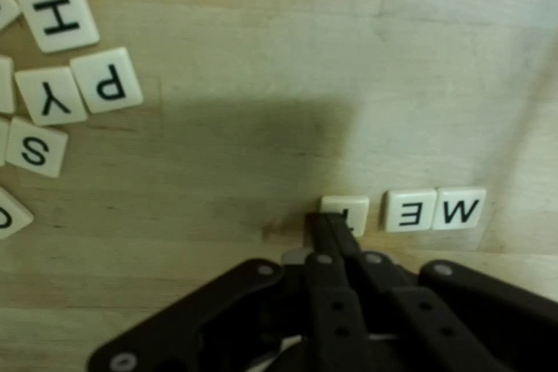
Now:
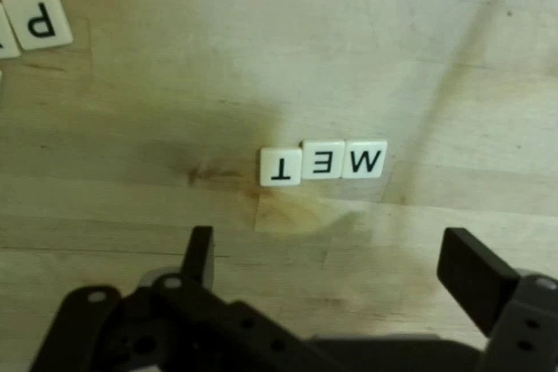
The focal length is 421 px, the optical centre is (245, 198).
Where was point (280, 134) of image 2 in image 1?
[365, 185]
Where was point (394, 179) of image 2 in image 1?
[493, 227]
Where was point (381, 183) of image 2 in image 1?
[478, 232]
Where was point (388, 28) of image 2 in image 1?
[496, 67]
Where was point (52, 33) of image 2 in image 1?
[121, 94]
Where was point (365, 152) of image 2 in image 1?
[461, 202]
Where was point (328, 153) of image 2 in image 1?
[418, 205]
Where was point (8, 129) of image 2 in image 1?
[73, 191]
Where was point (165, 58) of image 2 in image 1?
[241, 112]
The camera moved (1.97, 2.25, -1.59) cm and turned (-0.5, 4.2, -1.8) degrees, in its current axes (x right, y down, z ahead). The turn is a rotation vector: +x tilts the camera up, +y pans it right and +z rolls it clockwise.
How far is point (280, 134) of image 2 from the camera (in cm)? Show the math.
Match in image 1: (365, 185)
Lens distortion: small
Without the rotation = (365, 185) rotated by (0.5, -4.2, 1.8) degrees = (333, 185)
Parallax in x = 333 - 280 = 53 px
Pixels from centre = 333 - 245 = 88 px
Depth = (focal length * move right - pixels from centre * move ahead) / parallax = (421 * 1.97 - 88 * (-1.59)) / 53 = (829.37 - (-139.92)) / 53 = 969.29 / 53 = 18.3 cm
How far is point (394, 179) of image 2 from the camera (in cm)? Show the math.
Match in image 1: (493, 227)
Lens distortion: small
Without the rotation = (493, 227) rotated by (0.5, -4.2, 1.8) degrees = (452, 229)
Parallax in x = 452 - 394 = 58 px
Pixels from centre = 452 - 245 = 207 px
Depth = (focal length * move right - pixels from centre * move ahead) / parallax = (421 * 1.97 - 207 * (-1.59)) / 58 = (829.37 - (-329.13)) / 58 = 1158.5 / 58 = 20.0 cm
